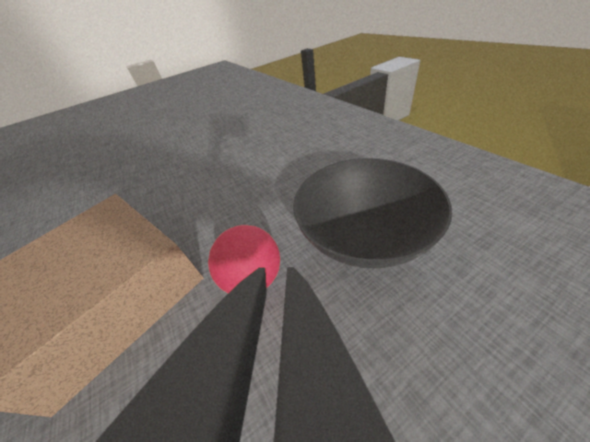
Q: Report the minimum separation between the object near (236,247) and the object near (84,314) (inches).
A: roughly 1.0 in
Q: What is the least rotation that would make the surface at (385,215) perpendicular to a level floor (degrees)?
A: roughly 48°
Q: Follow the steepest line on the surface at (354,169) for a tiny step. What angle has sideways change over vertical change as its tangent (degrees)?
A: roughly 21°
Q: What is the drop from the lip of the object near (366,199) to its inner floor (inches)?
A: roughly 2.1 in
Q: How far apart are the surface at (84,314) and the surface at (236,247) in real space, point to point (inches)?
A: roughly 4.8 in
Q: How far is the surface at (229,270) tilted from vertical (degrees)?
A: roughly 41°
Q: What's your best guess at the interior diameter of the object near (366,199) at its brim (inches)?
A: roughly 5.4 in
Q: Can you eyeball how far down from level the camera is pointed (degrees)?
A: roughly 46°
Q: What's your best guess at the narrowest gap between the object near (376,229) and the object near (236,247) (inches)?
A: roughly 1.1 in
